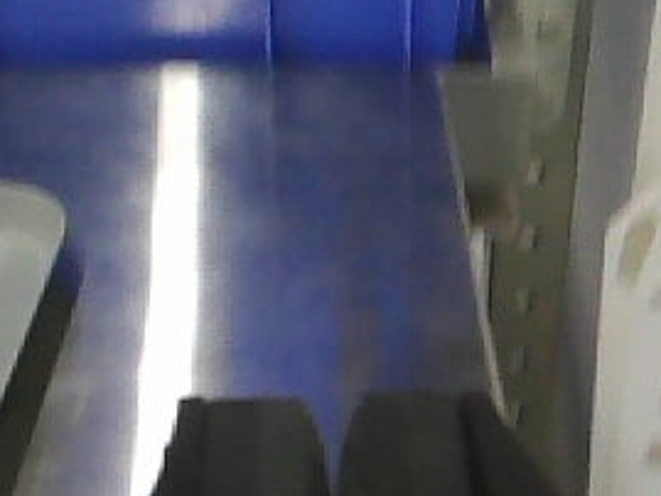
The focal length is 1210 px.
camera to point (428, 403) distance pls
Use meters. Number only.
0.112
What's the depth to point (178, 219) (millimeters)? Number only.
449
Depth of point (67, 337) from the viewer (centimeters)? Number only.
39.0
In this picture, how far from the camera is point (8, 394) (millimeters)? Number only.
367
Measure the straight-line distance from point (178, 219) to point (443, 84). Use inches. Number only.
6.1
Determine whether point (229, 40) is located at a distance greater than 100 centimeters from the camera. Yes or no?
No.
